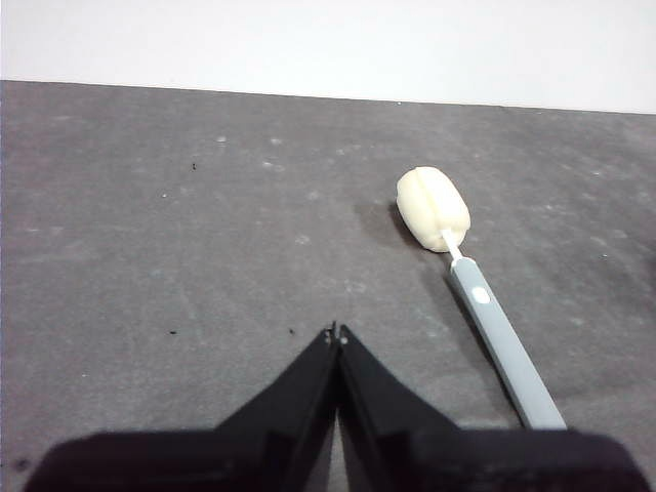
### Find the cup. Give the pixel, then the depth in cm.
Cup not found

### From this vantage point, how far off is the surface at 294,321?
Approximately 30.9 cm

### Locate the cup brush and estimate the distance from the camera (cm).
482,301, 32.0 cm

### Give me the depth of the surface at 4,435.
Approximately 22.0 cm

